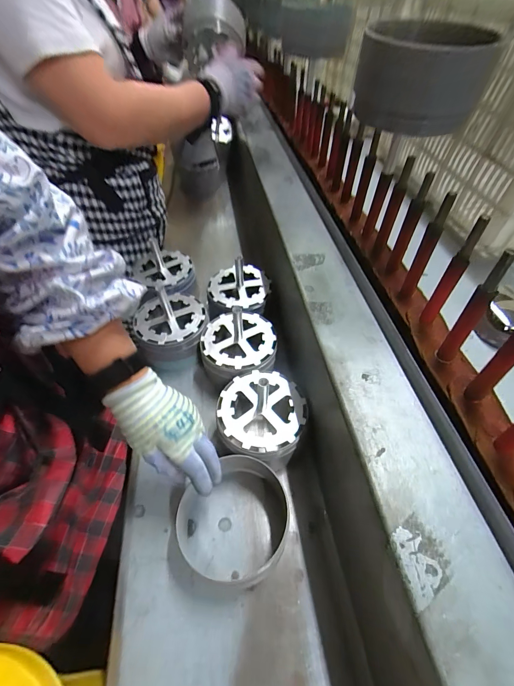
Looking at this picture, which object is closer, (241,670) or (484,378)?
(484,378)

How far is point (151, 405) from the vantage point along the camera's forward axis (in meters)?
0.337

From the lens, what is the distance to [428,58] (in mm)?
284

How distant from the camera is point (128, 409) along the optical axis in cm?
33.2

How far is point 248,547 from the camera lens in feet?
1.286

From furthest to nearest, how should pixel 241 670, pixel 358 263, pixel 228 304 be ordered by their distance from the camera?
pixel 228 304, pixel 358 263, pixel 241 670

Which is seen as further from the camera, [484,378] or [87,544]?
[87,544]

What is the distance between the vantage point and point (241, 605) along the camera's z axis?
355mm

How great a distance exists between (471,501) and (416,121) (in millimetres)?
369

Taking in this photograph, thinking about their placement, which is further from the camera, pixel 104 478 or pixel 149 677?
pixel 104 478

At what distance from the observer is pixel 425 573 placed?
229mm

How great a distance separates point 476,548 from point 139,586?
0.373m

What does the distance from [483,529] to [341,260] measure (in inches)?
14.75

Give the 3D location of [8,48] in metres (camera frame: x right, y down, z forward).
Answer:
(-0.331, -0.392, 0.430)

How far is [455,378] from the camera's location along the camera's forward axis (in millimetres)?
310

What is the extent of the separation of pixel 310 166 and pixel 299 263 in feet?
1.089

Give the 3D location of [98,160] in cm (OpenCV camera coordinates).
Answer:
(-30.6, -35.0, 61.1)

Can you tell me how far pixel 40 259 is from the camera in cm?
26.5

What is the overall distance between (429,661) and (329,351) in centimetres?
26.7

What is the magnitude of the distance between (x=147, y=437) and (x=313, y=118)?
0.840m

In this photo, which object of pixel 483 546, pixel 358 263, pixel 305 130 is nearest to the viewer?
pixel 483 546

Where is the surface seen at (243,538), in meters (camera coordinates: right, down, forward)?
(-0.018, 0.256, 0.398)

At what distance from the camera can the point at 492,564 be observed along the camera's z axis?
0.757ft
